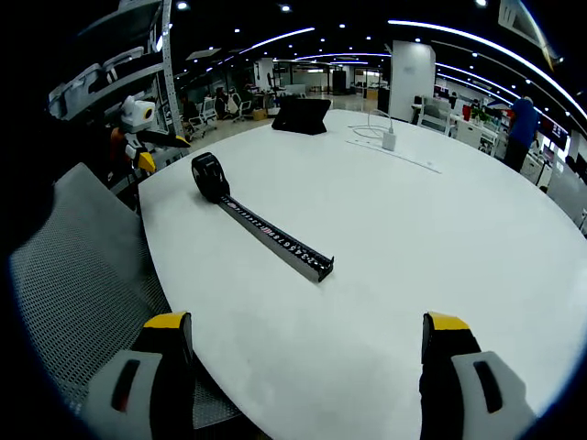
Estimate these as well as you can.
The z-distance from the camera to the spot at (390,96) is 4.31 m.
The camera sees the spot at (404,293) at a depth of 0.19 m.
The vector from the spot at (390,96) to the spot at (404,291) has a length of 6.13 m.
